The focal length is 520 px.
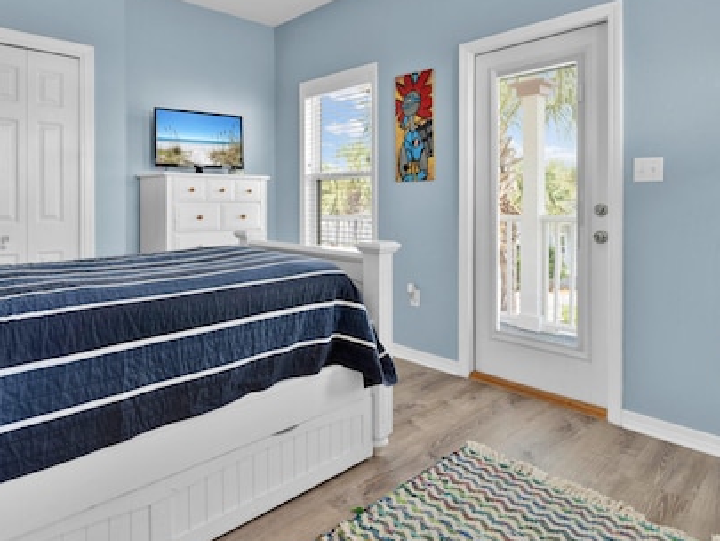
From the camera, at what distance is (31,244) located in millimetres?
2959

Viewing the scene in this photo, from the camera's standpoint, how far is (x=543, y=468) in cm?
232

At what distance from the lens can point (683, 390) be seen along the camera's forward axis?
103 inches

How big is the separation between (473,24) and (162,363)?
109 inches

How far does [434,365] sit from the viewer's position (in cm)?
358

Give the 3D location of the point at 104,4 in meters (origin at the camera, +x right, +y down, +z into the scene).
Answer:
(-1.71, -1.77, 3.12)

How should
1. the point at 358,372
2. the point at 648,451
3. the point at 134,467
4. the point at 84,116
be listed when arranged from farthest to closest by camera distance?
the point at 84,116 → the point at 648,451 → the point at 358,372 → the point at 134,467

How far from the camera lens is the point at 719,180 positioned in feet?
7.87

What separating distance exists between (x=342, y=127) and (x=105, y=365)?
125 inches

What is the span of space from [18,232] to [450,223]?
2677 mm

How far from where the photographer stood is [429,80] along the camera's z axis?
135 inches

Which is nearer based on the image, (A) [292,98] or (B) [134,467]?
(B) [134,467]

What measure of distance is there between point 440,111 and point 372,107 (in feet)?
2.01

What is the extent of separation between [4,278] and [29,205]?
161 cm

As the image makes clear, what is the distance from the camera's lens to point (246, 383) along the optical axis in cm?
171

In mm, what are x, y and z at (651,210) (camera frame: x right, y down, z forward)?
(1363, -298, 2587)

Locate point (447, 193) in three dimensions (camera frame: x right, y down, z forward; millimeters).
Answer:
(555, -520, 3426)

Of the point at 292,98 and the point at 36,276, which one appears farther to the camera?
the point at 292,98

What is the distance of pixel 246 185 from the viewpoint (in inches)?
156

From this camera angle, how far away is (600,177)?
2.78 m

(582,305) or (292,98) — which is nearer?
(582,305)

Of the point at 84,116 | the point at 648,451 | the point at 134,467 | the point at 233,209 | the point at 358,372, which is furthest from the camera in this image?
the point at 233,209

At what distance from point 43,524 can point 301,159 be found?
356cm
